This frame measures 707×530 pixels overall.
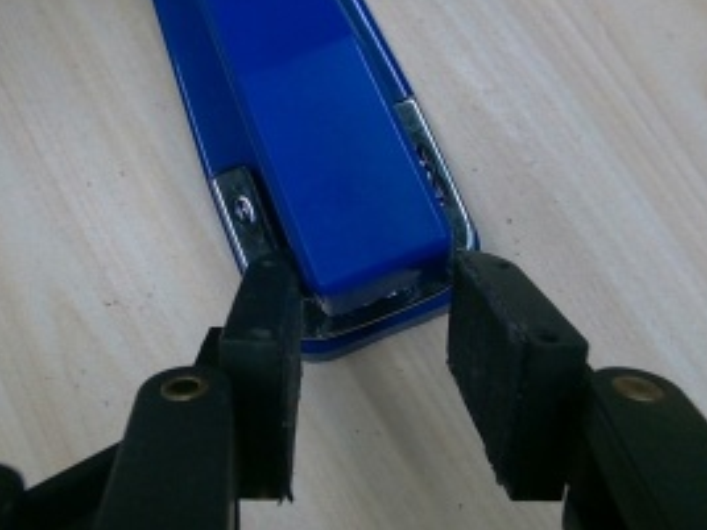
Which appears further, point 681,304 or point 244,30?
point 681,304

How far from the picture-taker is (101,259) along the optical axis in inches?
5.84

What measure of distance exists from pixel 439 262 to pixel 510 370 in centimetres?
3.3

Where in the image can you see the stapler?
(325, 114)

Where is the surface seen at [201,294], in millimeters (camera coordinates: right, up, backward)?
(-39, -7, -147)

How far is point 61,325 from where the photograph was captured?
0.146 meters

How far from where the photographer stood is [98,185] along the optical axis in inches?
5.96

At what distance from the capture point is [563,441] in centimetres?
7.7

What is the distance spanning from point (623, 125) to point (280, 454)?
126mm

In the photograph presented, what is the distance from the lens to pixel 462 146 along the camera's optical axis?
0.152 m

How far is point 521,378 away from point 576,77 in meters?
0.109

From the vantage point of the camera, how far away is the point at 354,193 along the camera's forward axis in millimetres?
102

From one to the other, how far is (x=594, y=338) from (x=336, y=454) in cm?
7.0

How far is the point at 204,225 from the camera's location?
0.149 meters

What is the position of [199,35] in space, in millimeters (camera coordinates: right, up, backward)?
(-40, 59, -145)

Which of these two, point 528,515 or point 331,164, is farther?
point 528,515

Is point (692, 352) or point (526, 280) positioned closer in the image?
point (526, 280)

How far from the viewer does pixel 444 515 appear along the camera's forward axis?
5.43 inches
